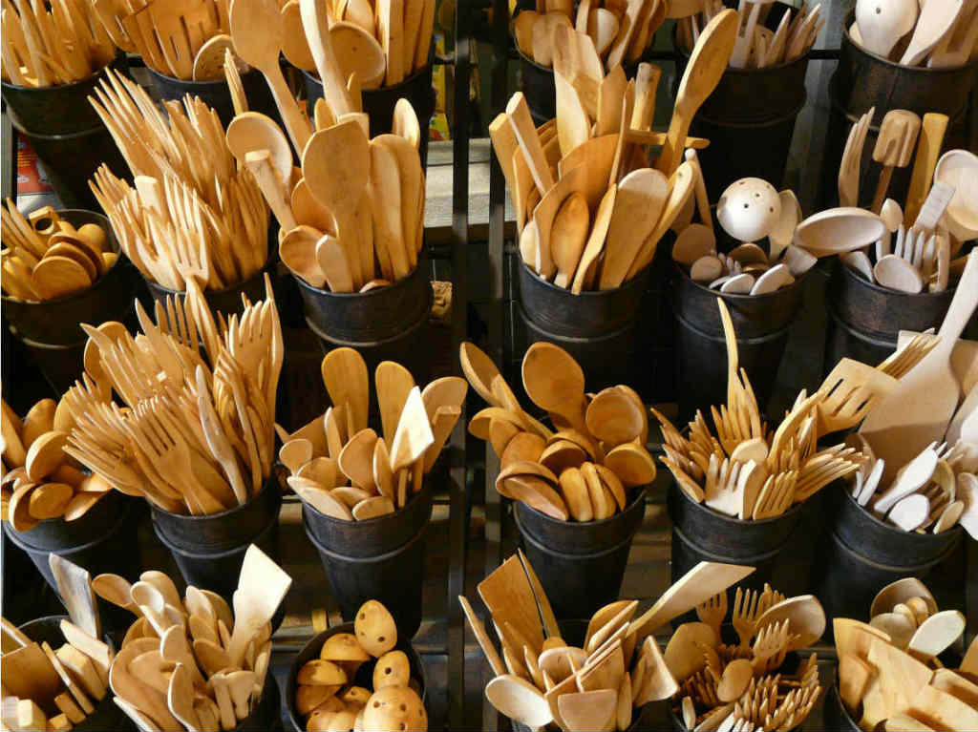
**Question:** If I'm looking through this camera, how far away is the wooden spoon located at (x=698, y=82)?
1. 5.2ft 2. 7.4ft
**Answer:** 1

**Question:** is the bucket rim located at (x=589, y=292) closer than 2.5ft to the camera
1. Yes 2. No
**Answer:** 2

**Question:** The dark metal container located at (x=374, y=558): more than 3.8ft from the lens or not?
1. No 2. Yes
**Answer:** 2

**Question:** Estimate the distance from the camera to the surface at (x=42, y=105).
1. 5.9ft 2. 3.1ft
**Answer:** 1

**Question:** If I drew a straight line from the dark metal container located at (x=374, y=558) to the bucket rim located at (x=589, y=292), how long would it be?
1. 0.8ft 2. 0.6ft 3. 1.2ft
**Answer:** 3

